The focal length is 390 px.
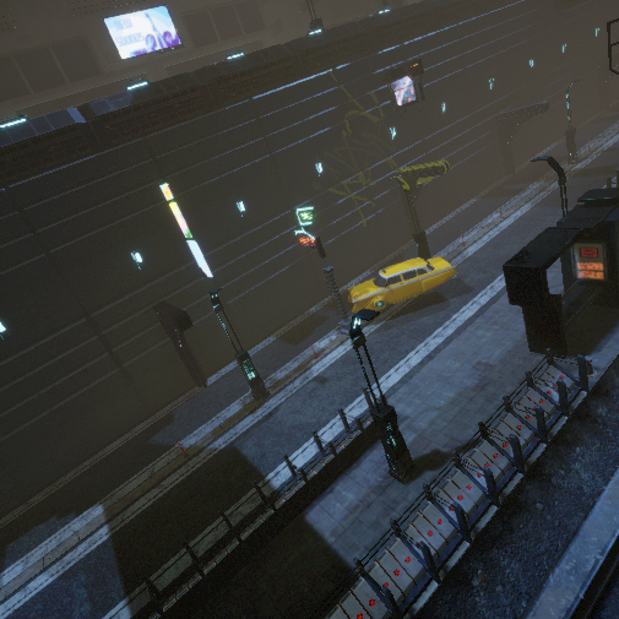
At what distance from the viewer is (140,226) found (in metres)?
17.5

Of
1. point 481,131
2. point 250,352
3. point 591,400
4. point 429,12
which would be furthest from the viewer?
point 481,131

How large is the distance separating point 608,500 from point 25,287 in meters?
20.3

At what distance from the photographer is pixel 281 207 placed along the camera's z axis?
22.0 metres

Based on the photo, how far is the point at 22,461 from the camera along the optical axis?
16319mm

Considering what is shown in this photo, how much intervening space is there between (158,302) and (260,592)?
1297 cm

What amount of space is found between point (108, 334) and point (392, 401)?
41.9 ft

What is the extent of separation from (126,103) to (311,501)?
18.0 m

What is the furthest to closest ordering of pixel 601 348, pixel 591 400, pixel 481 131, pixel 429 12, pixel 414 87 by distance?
pixel 481 131 > pixel 429 12 > pixel 414 87 > pixel 601 348 > pixel 591 400

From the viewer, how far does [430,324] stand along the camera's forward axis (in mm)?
18213

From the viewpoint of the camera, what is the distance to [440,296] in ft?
66.1

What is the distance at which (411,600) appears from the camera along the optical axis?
8.76m

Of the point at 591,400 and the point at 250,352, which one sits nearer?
the point at 591,400

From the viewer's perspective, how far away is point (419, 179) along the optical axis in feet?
84.0

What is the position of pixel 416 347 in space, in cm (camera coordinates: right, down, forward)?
(445, 158, 1703)

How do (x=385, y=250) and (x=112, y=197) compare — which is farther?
(x=385, y=250)

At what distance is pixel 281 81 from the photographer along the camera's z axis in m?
21.2

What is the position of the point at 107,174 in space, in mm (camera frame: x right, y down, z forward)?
(-8951, -5969, 16588)

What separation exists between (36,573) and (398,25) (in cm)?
3372

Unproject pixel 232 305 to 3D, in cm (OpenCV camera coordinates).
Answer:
(-422, -23, 2093)

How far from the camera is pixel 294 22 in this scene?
37.6 meters

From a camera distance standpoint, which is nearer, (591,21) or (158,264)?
(158,264)

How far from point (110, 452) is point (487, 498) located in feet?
51.4
